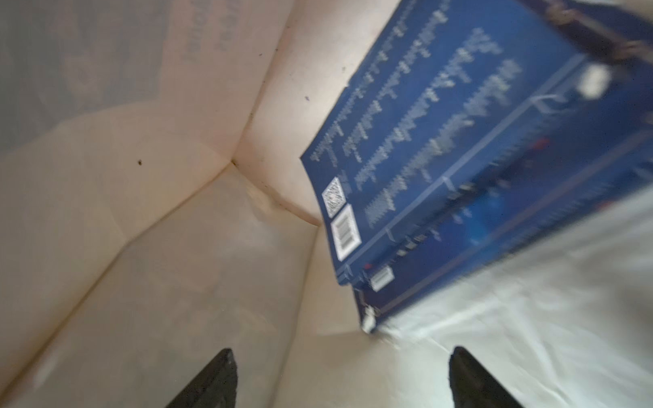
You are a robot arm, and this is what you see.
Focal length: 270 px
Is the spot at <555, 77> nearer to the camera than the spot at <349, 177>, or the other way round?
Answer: the spot at <555, 77>
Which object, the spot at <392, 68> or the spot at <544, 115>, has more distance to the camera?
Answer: The spot at <392, 68> is the farther one.
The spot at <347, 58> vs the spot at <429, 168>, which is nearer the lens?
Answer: The spot at <429, 168> is closer.
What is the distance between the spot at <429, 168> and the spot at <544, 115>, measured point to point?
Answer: Close to 5.4 centimeters.
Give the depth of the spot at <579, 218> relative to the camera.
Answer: Roughly 11.3 centimeters from the viewpoint.
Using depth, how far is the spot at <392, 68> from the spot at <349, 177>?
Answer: Estimated: 7.3 centimeters.
